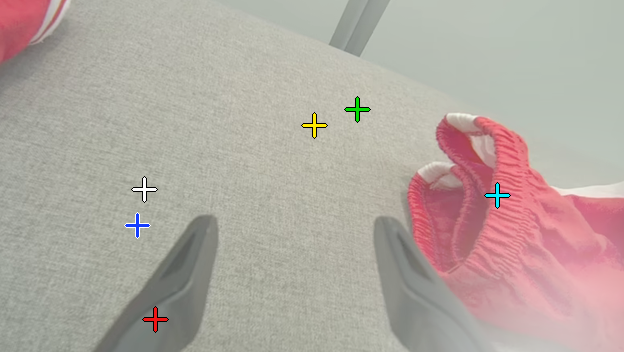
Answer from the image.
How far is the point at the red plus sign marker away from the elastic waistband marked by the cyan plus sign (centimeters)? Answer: ~16.2 centimeters
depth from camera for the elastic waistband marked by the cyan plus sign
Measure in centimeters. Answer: ~18.4 centimeters
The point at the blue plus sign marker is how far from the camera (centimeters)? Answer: ~15.9 centimeters
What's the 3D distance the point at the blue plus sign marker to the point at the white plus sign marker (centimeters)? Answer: ~2.1 centimeters
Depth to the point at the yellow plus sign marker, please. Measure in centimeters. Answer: ~26.8 centimeters
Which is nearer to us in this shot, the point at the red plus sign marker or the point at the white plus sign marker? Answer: the point at the red plus sign marker
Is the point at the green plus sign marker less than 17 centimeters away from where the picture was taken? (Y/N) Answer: N
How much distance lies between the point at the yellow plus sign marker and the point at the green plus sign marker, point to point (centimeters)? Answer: ~5.8 centimeters
